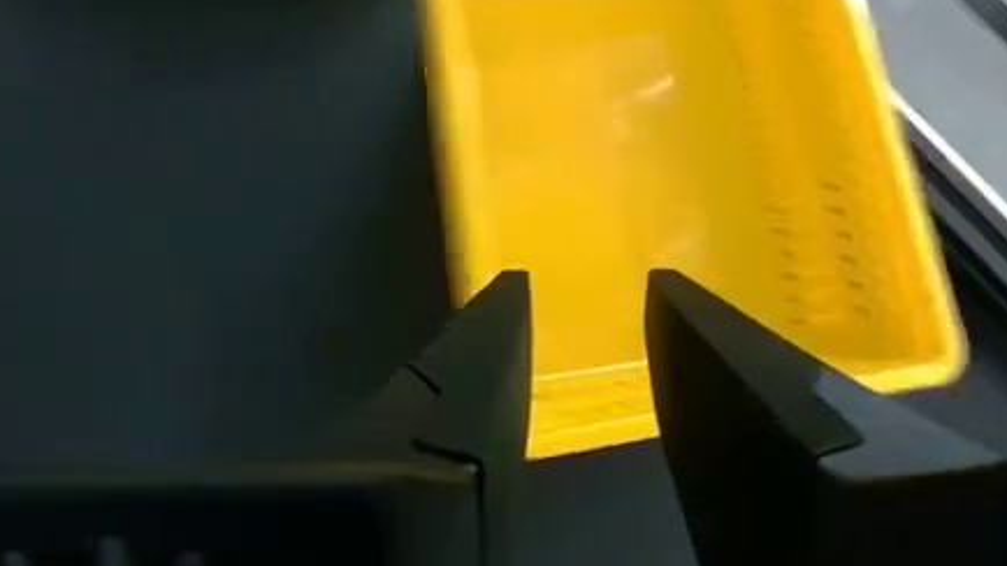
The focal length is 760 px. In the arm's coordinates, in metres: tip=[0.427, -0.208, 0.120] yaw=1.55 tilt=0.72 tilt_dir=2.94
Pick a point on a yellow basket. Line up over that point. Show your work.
Yellow basket: pixel (655, 119)
Where the gripper would land: (505, 390)
Gap right in the picture ≈ 0.049 m
Gap up in the picture ≈ 0.090 m
Picture right, in the arm's axes = (cos(yaw), sin(yaw)) = (cos(1.55), sin(1.55)) = (0.021, 1.000)
Picture up, in the arm's axes = (-sin(yaw), cos(yaw)) = (-1.000, 0.021)
Move = gap right · picture right + gap up · picture up = 0.049 · (0.021, 1.000) + 0.090 · (-1.000, 0.021) = (-0.089, 0.051) m
Goal = tip + move = (0.427, -0.208) + (-0.089, 0.051) = (0.338, -0.157) m
Length of the move = √((-0.089)² + 0.051²) = 0.103 m
Lined up already (within 0.02 m)? 0.103 ≥ 0.02, so no
